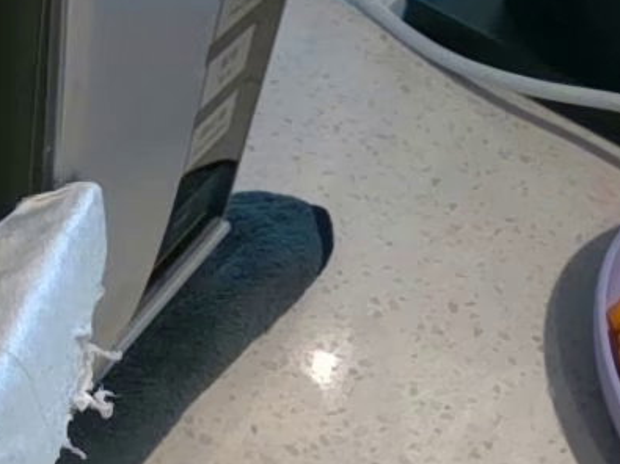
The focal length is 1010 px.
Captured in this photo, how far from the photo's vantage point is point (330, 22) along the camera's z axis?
0.450 metres

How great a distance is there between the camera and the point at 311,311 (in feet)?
1.114

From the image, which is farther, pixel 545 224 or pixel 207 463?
pixel 545 224

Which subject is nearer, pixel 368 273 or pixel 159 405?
pixel 159 405

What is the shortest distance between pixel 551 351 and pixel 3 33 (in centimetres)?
27.3

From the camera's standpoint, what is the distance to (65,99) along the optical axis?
11.7 centimetres

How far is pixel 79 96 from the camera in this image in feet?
0.390

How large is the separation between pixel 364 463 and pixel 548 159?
181mm

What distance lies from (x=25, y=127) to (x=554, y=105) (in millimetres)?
360

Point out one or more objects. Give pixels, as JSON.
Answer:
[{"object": "white cable", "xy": [501, 83]}]

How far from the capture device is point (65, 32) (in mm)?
110

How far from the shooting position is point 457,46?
0.453 m

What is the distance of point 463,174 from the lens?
40.6cm

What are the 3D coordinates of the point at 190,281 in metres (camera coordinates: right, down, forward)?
(-0.035, 0.014, 0.296)

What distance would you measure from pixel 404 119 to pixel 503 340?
0.112m

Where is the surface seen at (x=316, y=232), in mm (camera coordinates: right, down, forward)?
(2, 0, 337)

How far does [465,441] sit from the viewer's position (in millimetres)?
318
